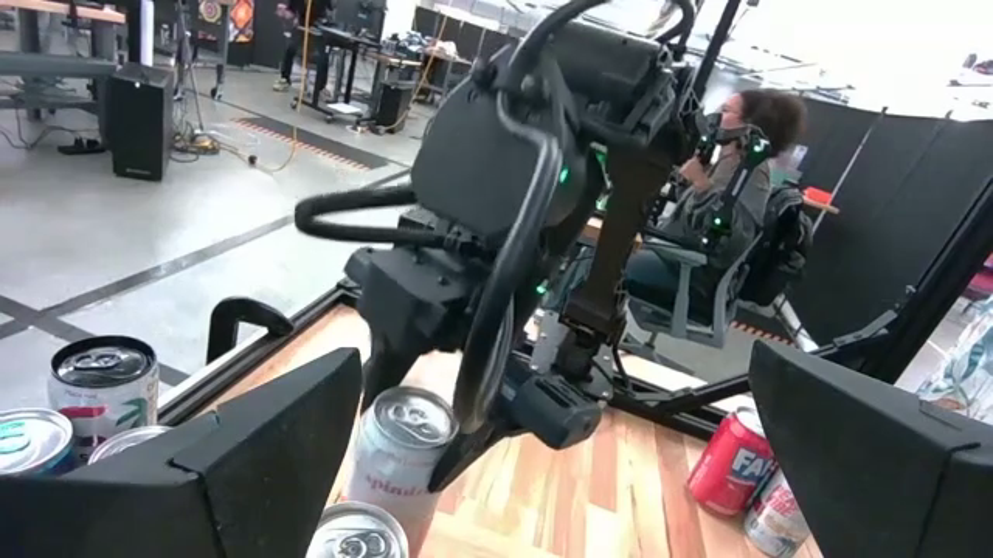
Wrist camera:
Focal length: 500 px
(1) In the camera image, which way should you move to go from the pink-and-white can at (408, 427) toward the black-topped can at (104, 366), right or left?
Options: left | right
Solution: left
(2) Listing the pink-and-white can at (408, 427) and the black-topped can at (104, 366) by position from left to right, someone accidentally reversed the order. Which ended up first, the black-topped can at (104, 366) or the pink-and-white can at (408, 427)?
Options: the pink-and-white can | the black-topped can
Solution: the pink-and-white can
